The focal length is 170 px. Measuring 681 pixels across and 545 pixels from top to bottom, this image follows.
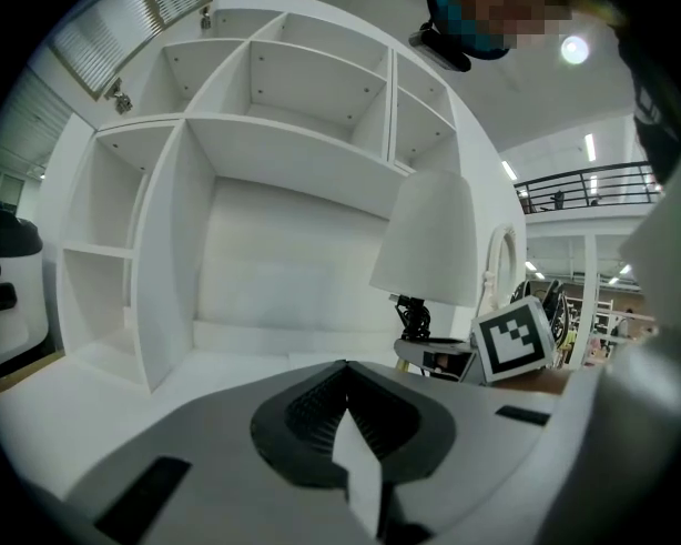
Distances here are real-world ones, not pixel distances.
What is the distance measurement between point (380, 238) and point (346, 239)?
0.139 m

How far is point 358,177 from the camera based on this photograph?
14.63 inches

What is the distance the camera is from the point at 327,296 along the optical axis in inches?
21.53

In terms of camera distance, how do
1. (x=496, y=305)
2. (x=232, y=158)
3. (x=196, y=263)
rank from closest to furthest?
(x=232, y=158) < (x=196, y=263) < (x=496, y=305)

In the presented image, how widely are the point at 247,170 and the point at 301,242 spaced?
0.841ft

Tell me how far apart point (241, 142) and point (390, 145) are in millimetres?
322

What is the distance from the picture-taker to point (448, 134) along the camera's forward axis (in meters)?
0.440

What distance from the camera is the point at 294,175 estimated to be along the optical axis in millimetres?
403

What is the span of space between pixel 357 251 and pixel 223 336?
0.509 meters

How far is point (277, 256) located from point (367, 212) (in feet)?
1.135

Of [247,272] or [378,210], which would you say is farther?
[378,210]

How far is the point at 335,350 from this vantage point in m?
0.547

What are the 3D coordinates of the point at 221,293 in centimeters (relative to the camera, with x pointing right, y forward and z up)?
(-35.4, 43.8, -6.1)

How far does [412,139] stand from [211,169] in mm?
689

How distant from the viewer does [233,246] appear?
1.461 ft

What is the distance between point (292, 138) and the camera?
264mm

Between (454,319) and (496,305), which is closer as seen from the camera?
(454,319)

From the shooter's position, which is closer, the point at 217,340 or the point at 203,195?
the point at 203,195

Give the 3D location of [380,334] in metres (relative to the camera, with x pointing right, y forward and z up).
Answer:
(0.156, 0.615, -0.241)

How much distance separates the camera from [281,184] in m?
0.454

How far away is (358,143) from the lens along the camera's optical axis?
0.445 metres

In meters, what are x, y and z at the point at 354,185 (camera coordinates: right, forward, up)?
(0.036, 0.416, 0.230)

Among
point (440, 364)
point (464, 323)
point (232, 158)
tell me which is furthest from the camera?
point (464, 323)
